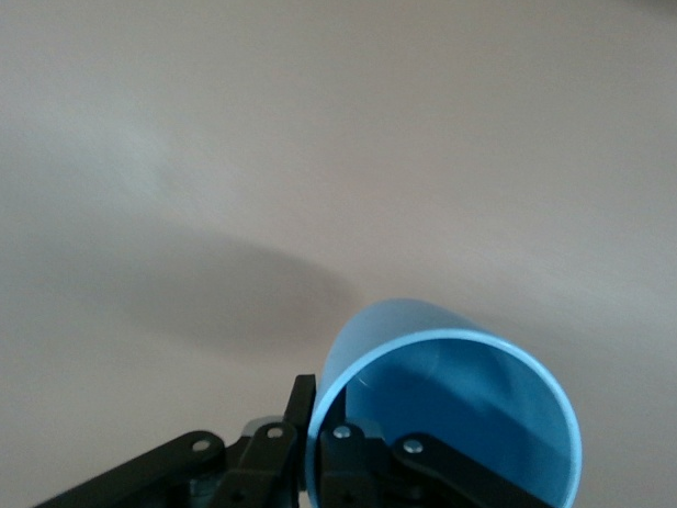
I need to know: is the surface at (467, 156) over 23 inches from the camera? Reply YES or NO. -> NO
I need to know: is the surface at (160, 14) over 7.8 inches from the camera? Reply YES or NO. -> YES
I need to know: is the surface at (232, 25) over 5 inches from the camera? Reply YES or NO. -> YES
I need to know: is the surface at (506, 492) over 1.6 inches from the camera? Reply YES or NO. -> YES
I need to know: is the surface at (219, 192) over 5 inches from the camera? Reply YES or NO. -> YES
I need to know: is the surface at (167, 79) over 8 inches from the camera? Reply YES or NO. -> YES
